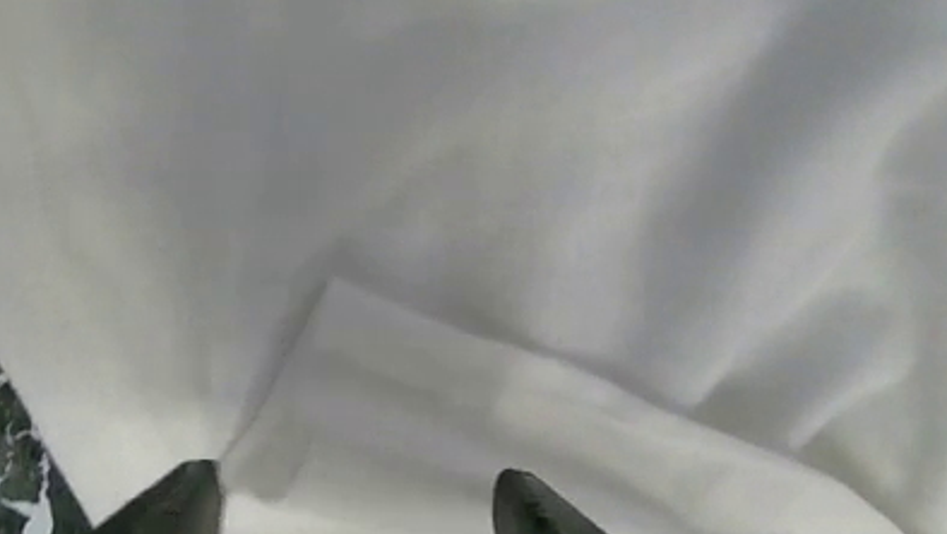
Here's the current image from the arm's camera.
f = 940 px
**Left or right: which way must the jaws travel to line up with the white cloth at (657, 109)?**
To center on the white cloth, the arm must translate right.

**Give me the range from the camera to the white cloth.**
The white cloth lies at roughly 5.6 inches from the camera.

